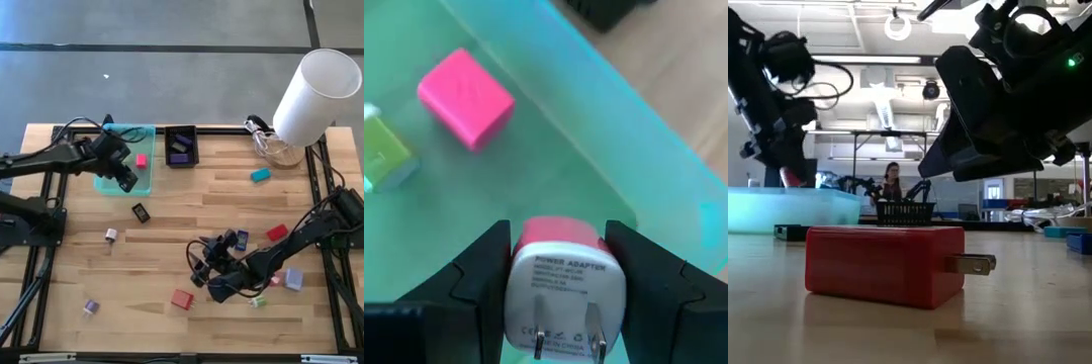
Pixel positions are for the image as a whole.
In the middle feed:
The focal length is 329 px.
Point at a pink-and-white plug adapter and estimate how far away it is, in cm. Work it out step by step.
Pixel: (560, 288)
Edges: (507, 280), (625, 301)
Span in pixels = √((625 − 507)² + (301 − 280)²) = 120 px
Physical span ≈ 2.9 cm
Distance = focal length × physical span ÷ span in pixels = 329 × 2.9 ÷ 120 = 8.0 cm
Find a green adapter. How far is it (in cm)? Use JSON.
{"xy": [372, 150], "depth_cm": 16.1}
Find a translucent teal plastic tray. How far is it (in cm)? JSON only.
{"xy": [674, 192], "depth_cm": 20.9}
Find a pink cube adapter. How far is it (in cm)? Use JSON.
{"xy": [466, 98], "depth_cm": 16.9}
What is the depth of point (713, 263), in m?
0.203
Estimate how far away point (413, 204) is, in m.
0.187
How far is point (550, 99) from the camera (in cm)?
20.9
